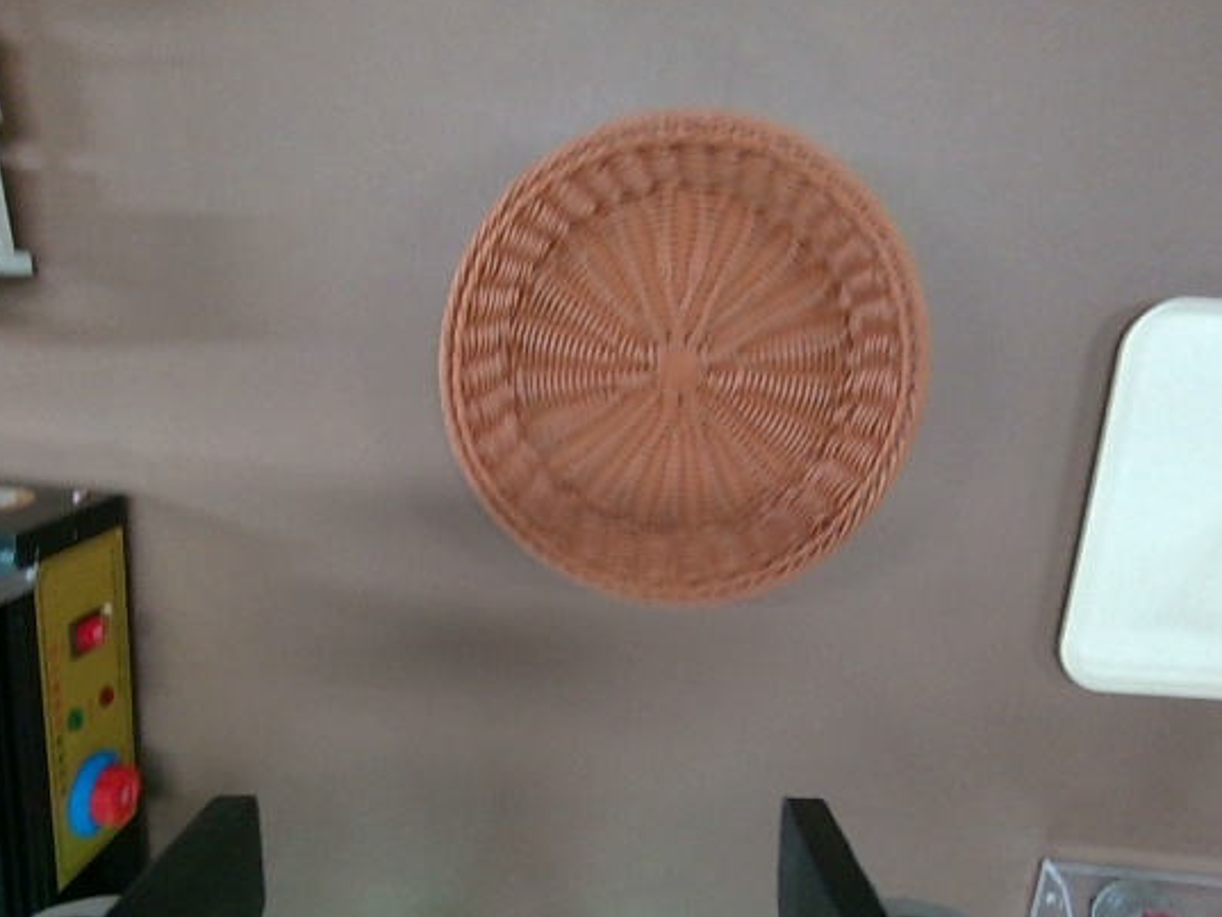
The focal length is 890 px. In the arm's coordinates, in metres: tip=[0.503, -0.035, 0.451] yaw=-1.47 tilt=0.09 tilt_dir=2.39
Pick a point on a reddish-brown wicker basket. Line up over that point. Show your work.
Reddish-brown wicker basket: pixel (686, 344)
Where the gripper would land: (617, 457)
Offset right in the picture ≈ 0.045 m
Offset up in the picture ≈ 0.075 m
Picture right, in the arm's axes = (cos(yaw), sin(yaw)) = (cos(-1.47), sin(-1.47)) = (0.101, -0.995)
Picture up, in the arm's axes = (-sin(yaw), cos(yaw)) = (0.995, 0.101)
Move = offset right × picture right + offset up × picture up = 0.045 × (0.101, -0.995) + 0.075 × (0.995, 0.101) = (0.079, -0.037) m
Goal = tip + move = (0.503, -0.035) + (0.079, -0.037) = (0.582, -0.072) m
Distance to move = √(0.079² + (-0.037)²) = 0.087 m
Lined up before moving (within 0.02 m)? 0.087 ≥ 0.02, so no
